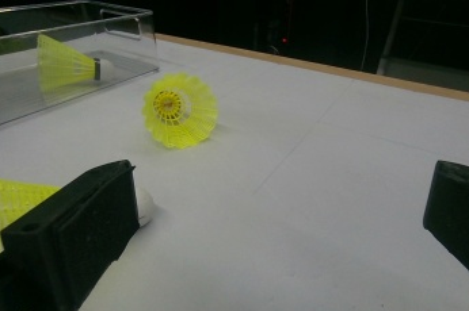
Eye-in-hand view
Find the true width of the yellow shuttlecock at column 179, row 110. 6.2 cm wide.
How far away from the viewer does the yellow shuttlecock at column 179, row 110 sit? Its depth is about 26.6 cm.
